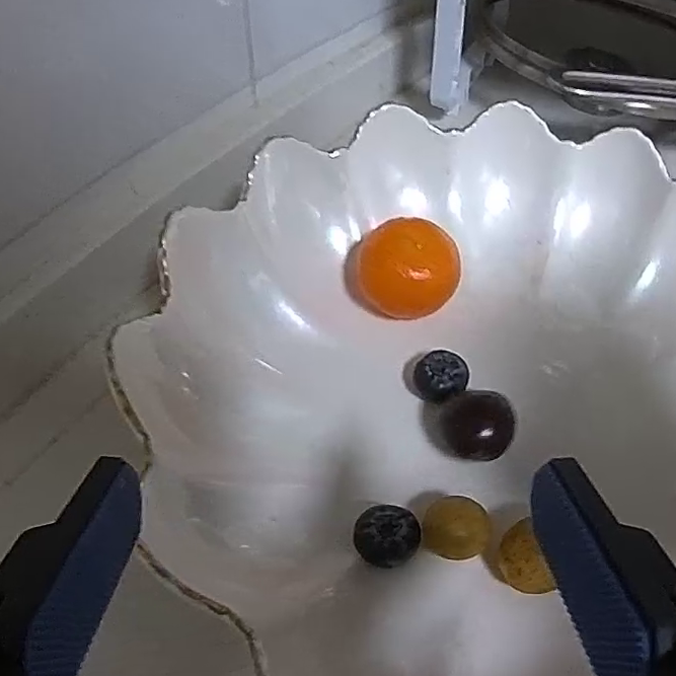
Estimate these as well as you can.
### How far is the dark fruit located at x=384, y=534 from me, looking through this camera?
0.191 m

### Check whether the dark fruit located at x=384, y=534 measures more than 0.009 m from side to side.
yes

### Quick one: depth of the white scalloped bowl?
0.257 m

